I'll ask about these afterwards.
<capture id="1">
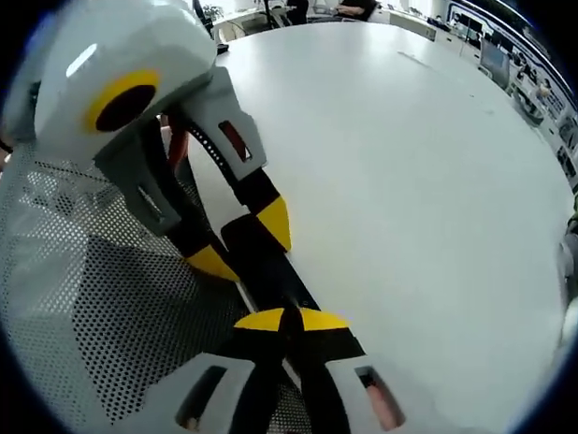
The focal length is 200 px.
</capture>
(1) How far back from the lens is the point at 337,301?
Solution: Roughly 140 mm
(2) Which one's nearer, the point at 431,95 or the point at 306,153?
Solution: The point at 306,153
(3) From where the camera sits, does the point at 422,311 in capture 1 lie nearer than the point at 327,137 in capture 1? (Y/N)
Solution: Y
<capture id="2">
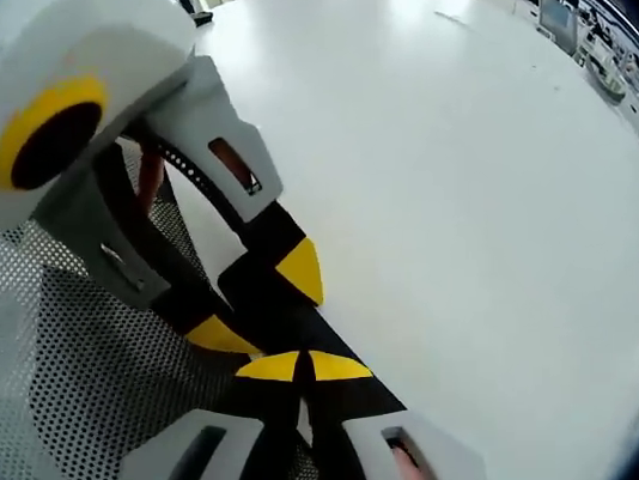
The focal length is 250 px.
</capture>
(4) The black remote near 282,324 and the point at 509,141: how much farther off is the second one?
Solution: Roughly 53 mm
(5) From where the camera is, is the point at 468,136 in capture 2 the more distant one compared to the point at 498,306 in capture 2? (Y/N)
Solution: Y
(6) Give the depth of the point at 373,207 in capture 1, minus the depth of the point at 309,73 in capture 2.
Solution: -72 mm
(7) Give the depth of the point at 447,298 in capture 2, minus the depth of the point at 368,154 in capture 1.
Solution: -47 mm
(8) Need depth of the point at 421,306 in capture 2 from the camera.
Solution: Roughly 147 mm
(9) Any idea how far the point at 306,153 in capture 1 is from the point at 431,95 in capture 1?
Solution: Roughly 293 mm
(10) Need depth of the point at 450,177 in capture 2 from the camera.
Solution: Roughly 178 mm
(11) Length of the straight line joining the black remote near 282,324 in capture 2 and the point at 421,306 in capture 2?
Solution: Roughly 86 mm
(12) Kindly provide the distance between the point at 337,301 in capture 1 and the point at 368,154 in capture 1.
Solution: Roughly 151 mm
